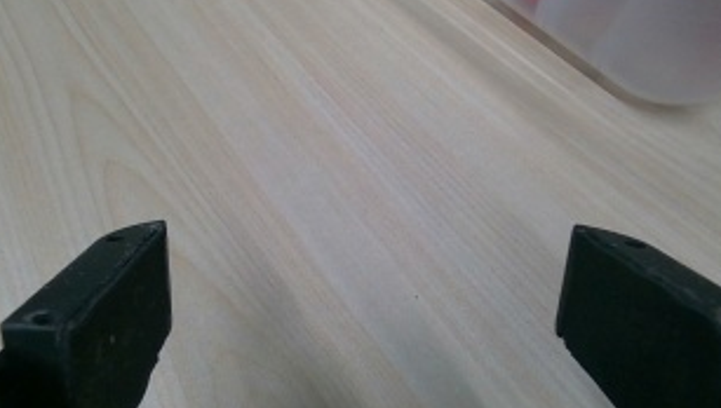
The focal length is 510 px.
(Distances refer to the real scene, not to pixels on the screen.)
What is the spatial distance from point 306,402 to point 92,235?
8.5 centimetres

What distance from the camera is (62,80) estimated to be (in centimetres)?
19.1

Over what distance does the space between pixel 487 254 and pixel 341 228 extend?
43mm

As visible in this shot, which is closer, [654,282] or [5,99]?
[654,282]

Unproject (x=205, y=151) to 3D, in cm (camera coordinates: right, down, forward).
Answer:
(-5.4, -1.8, 17.2)

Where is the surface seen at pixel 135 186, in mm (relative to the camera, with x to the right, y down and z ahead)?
(-75, -6, 164)

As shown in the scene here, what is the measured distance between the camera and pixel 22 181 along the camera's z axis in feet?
0.540

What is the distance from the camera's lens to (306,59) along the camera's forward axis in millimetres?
196

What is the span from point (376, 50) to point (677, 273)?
0.475 ft

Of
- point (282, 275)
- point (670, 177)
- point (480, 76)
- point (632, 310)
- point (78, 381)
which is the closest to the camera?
point (78, 381)

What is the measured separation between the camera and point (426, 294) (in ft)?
0.478

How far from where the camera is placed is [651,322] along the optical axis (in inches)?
3.04

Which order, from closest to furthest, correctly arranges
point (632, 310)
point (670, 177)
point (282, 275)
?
1. point (632, 310)
2. point (282, 275)
3. point (670, 177)

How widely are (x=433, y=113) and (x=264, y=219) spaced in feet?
0.230

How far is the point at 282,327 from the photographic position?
140mm

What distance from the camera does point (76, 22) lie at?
0.209 m

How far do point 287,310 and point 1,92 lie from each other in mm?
148

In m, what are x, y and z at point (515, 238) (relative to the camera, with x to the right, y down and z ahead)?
(0.045, 0.010, 0.156)

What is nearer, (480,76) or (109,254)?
(109,254)

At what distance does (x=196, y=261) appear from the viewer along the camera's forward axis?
0.491ft

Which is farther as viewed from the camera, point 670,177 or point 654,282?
point 670,177

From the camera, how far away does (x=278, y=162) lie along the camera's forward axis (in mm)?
169

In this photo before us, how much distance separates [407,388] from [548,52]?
0.136 meters
